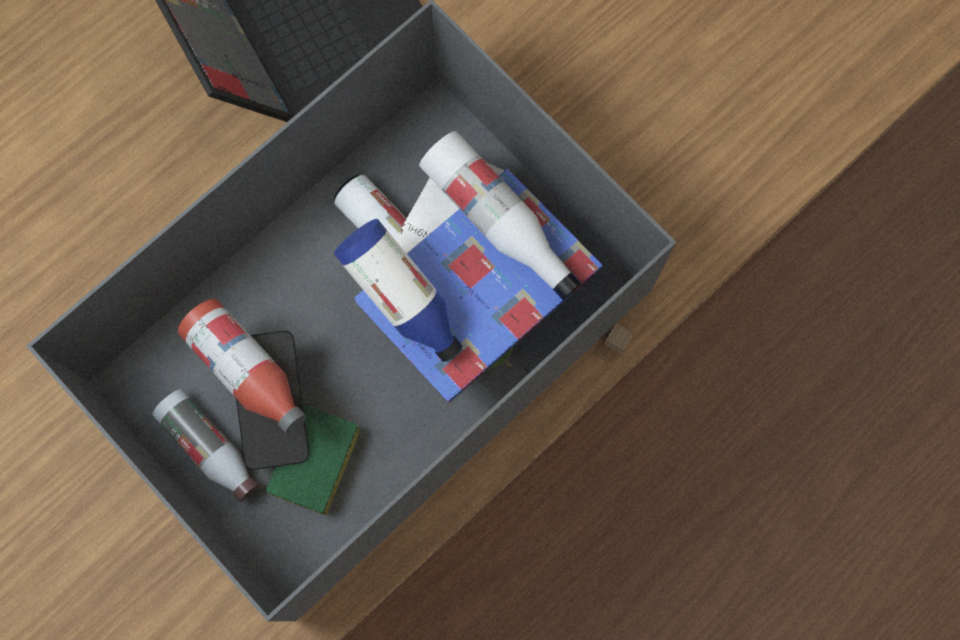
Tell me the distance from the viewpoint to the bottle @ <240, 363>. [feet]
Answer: 4.9
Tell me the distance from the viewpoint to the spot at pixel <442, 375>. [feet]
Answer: 5.0
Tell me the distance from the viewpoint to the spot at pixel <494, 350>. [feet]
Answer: 5.1
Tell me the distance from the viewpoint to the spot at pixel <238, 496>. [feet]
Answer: 5.2
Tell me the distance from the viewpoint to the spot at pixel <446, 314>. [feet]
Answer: 4.9
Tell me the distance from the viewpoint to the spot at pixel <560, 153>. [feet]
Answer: 5.1
